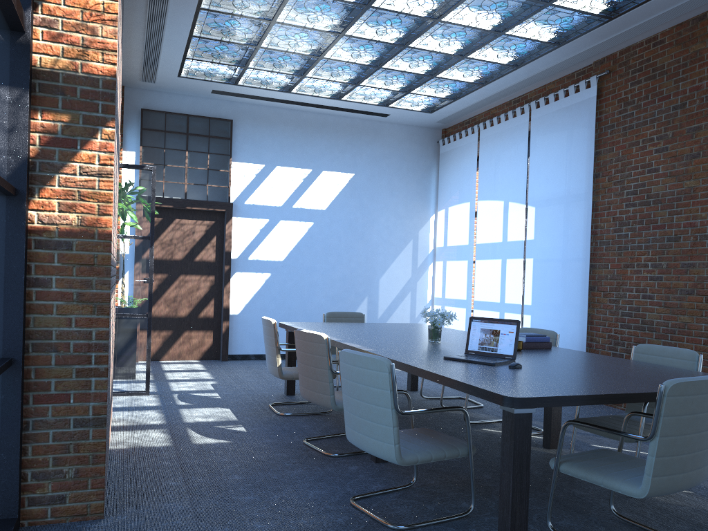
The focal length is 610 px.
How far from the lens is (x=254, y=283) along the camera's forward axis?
9632 millimetres

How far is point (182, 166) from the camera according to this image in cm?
915

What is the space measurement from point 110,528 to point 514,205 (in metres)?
6.84

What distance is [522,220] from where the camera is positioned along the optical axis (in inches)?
328

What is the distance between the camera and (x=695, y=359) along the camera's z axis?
13.6 feet

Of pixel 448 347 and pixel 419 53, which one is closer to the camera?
pixel 448 347

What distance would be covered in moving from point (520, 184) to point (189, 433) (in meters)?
5.59

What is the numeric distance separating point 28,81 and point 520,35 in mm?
5238

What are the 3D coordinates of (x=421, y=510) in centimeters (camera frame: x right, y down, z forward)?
(39, 128, 354)

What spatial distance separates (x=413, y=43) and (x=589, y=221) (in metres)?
2.88

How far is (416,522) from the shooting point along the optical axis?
11.1 feet

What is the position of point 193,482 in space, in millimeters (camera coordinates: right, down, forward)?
(-1017, 1221, 3891)

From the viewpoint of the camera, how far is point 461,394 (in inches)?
288

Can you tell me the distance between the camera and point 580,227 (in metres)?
7.28

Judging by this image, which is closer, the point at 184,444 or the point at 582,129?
the point at 184,444

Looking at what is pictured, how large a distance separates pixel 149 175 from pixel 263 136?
3.36 m

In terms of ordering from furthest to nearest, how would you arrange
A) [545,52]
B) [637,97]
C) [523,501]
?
[545,52] → [637,97] → [523,501]

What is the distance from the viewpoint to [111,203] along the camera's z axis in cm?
324

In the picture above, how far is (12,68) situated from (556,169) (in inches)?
250

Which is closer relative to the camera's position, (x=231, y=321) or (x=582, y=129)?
(x=582, y=129)

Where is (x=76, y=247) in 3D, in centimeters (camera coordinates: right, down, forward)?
(-144, -22, 318)

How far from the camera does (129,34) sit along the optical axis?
6.93 m

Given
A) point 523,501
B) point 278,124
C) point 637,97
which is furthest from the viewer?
point 278,124
